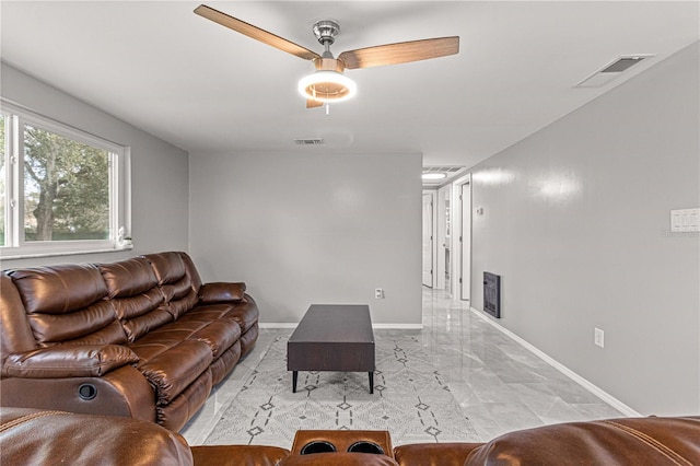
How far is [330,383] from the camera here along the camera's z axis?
9.82 ft

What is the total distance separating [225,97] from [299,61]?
935 mm

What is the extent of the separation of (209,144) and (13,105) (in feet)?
7.22

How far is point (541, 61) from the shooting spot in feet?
7.34

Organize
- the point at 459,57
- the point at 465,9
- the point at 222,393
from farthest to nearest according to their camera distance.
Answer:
the point at 222,393, the point at 459,57, the point at 465,9

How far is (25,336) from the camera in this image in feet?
6.31

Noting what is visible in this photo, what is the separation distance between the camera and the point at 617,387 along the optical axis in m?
2.63

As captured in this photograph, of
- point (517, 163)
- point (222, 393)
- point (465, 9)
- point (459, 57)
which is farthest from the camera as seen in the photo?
point (517, 163)

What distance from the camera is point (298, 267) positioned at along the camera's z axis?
4855 millimetres

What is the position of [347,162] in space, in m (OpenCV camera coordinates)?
(-0.04, -1.00, 4.84)

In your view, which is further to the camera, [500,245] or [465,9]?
[500,245]

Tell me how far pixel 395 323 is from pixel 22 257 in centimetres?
395

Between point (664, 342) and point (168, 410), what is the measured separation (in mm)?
3160

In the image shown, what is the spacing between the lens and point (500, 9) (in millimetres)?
1704

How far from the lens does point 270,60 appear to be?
7.30 ft

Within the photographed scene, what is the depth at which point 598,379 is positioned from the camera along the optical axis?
2.82m

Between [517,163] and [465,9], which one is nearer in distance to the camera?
[465,9]

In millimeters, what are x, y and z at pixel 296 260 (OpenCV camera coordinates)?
(-753, 396, 4855)

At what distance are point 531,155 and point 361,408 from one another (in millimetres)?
3227

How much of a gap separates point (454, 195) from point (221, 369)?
540cm

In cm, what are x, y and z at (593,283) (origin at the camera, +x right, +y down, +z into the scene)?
(207, 43, 291)

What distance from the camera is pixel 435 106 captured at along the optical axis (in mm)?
3037

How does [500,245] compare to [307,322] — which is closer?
[307,322]
